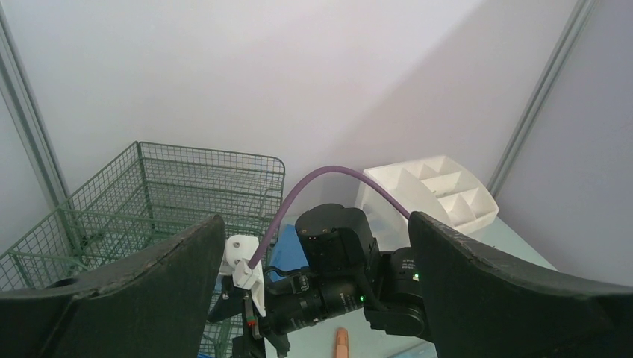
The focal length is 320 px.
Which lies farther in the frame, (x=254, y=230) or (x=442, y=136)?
(x=442, y=136)

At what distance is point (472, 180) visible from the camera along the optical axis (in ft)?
2.17

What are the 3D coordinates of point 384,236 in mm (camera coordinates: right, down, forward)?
(122, 103, 595)

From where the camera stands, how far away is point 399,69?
739mm

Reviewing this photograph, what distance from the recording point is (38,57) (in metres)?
0.54

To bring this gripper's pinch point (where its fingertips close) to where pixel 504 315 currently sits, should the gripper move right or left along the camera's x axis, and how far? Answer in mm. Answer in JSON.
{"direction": "right", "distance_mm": 44}

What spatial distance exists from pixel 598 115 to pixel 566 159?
129 mm

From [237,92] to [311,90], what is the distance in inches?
6.29

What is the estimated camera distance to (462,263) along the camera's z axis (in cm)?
9.3

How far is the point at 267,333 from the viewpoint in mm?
311

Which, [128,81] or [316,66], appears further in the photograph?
[316,66]

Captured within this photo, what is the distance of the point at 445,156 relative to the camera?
2.365ft

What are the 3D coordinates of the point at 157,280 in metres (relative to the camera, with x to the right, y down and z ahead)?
(-0.044, 0.028, 0.088)

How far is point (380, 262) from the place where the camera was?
33.7 centimetres

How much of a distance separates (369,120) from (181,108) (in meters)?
0.43

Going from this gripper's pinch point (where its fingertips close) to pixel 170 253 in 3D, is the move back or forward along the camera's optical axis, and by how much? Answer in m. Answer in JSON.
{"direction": "back", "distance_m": 0.053}

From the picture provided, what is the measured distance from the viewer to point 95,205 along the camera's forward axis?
67.0 centimetres

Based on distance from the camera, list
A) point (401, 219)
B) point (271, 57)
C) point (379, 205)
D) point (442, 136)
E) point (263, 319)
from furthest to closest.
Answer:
point (442, 136) → point (271, 57) → point (379, 205) → point (401, 219) → point (263, 319)

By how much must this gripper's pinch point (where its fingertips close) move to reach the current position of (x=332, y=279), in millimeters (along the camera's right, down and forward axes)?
(16, 80, 168)

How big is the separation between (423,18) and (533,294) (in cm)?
75.2

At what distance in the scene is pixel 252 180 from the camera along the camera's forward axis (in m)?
0.77

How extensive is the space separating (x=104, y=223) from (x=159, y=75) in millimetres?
369

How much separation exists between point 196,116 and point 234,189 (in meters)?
0.19

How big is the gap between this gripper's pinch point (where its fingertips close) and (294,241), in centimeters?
65.4

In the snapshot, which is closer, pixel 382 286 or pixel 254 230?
pixel 382 286

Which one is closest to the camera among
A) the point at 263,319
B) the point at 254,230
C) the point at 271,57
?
the point at 263,319

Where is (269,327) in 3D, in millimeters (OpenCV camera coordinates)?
(-47, 145, 313)
